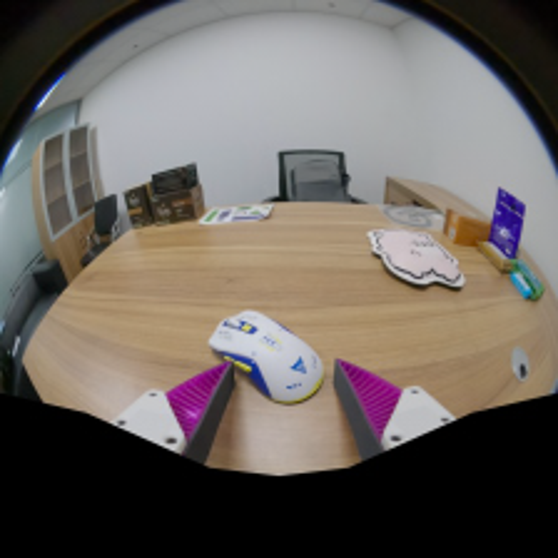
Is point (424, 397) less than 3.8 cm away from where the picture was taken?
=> no
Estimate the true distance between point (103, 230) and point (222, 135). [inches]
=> My estimate is 62.9 in.
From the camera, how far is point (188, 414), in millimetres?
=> Maybe 84 mm.
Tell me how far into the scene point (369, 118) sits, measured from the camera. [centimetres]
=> It's roughly 124.3 cm from the lens.
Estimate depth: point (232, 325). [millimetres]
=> Somewhere near 218 mm.
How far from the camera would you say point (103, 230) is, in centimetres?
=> Its depth is about 171.7 cm.
